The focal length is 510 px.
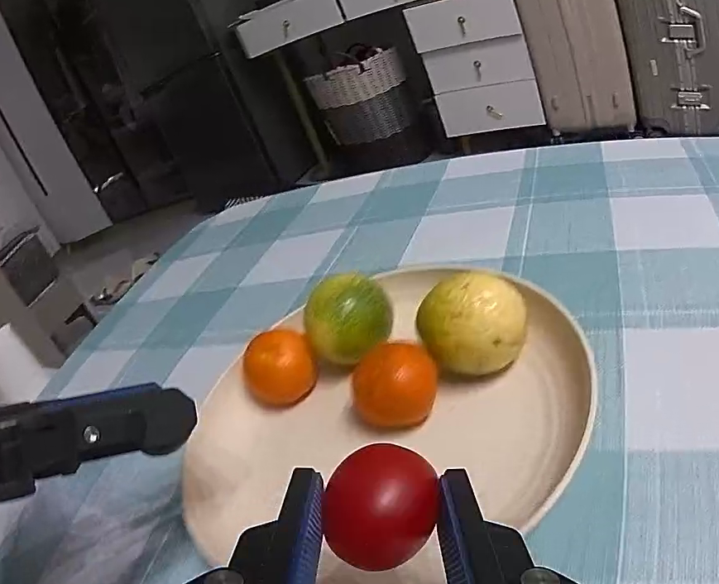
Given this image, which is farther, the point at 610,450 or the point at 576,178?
the point at 576,178

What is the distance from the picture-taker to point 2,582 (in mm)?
236

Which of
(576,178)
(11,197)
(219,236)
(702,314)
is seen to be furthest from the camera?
(11,197)

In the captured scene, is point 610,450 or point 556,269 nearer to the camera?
point 610,450

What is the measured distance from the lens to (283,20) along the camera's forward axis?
1719 millimetres

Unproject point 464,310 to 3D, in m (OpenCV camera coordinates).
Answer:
(0.048, 0.008, 0.227)

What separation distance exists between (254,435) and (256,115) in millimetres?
1946

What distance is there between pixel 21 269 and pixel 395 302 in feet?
5.324

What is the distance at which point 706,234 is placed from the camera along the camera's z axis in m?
0.277

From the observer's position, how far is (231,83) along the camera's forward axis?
74.69 inches

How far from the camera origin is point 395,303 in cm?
30.8

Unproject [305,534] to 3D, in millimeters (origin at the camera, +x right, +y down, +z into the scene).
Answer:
(-11, 46, 88)

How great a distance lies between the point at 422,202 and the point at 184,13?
1.856m

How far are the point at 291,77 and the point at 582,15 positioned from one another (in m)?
1.186

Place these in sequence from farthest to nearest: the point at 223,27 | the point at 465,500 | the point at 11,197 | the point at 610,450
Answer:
the point at 11,197 > the point at 223,27 > the point at 610,450 > the point at 465,500

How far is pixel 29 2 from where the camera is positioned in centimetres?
201.9

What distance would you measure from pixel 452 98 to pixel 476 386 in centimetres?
172.9

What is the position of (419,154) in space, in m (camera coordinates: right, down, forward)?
(0.232, -0.555, 1.978)

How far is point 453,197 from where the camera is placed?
0.426 meters

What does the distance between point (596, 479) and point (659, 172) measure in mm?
290

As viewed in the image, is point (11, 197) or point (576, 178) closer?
point (576, 178)

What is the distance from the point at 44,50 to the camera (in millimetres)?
2199

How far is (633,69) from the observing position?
1.465m
